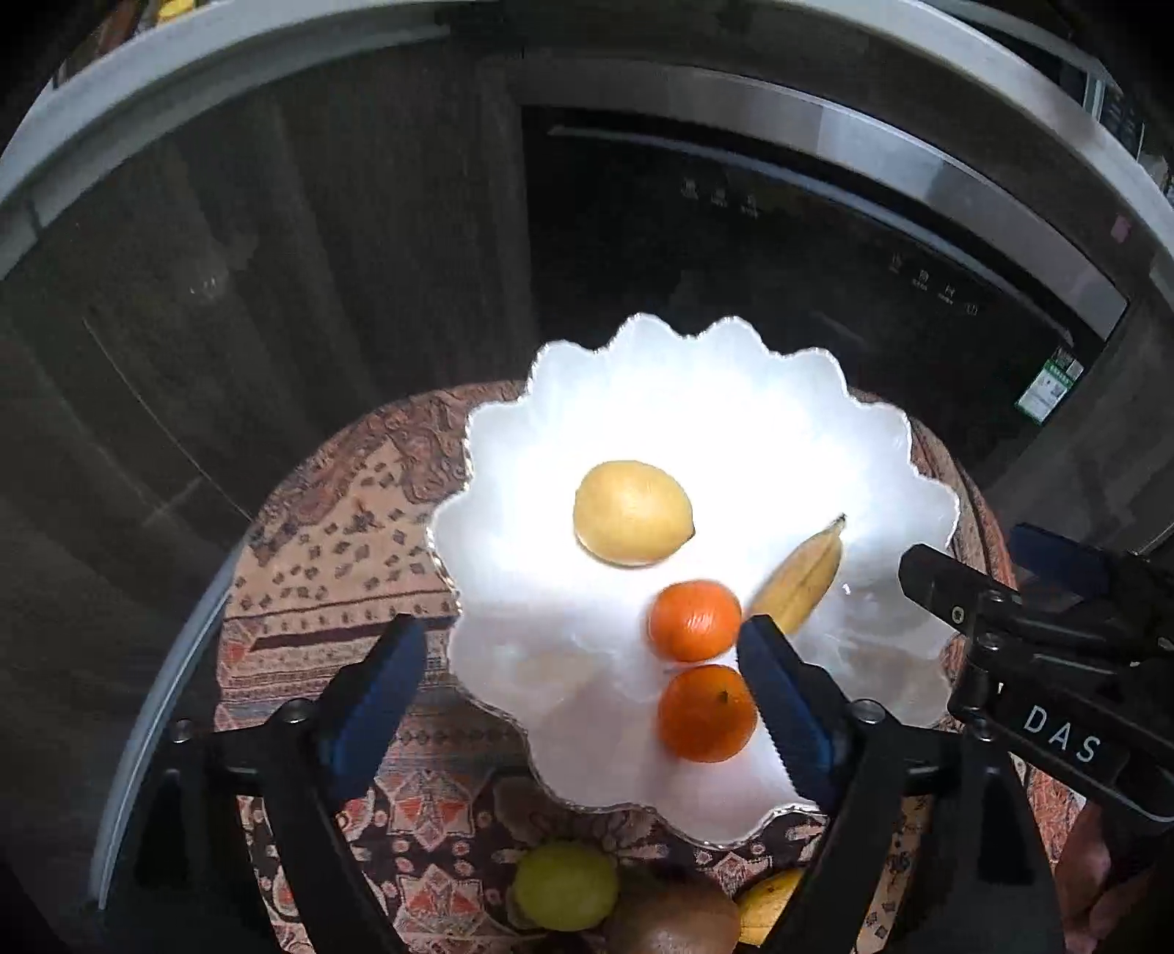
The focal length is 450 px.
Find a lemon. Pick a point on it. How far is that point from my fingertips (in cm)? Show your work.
Where the fingertips would meet: pixel (581, 616), depth ≈ 13.1 cm
Lemon: pixel (632, 512), depth ≈ 21.2 cm
Forward = object depth − fingertip depth = 21.2 − 13.1 = 8.1 cm
Right of the fingertips ≈ 2.4 cm
Down from the fingertips ≈ -2.8 cm
Straight-line distance = √(forward² + right² + down²) = √(8.1² + 2.4² + (-2.8)²) = 8.9 cm
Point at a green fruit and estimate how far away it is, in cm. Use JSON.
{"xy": [563, 885], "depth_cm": 13.6}
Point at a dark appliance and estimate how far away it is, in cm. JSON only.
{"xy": [771, 243], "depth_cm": 32.4}
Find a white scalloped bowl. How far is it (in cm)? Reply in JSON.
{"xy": [661, 397], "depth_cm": 27.3}
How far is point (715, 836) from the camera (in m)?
0.128
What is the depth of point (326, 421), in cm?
35.8
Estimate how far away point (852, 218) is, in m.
0.263
